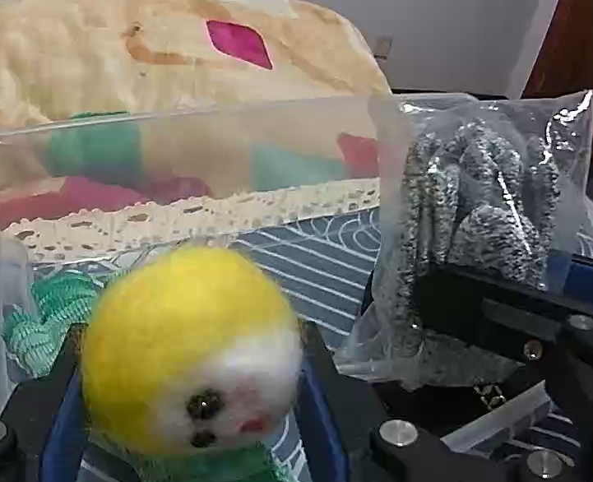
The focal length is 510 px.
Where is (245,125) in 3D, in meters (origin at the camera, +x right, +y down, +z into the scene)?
(-0.021, -0.049, 0.210)

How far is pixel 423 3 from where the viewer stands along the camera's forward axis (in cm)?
169.2

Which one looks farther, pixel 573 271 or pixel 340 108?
pixel 340 108

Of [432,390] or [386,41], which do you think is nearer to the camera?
[432,390]

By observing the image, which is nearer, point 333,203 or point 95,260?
point 95,260

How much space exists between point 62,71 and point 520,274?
503 millimetres

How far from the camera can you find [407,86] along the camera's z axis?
1955mm

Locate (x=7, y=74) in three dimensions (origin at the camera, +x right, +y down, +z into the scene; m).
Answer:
(-0.306, -0.180, 0.458)

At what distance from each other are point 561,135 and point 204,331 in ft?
0.34

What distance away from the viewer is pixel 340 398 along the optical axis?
0.09 metres

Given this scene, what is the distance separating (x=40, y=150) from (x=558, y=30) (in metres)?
2.31

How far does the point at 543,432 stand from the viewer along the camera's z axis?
19.8cm

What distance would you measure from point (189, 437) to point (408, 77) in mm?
2012

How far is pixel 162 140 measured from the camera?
19.5cm

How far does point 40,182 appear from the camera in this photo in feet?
0.58

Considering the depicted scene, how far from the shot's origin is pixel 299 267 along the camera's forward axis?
24.3 centimetres

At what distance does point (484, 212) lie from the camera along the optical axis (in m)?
0.12

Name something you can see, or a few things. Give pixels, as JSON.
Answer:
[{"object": "clear plastic storage box", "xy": [0, 205]}]
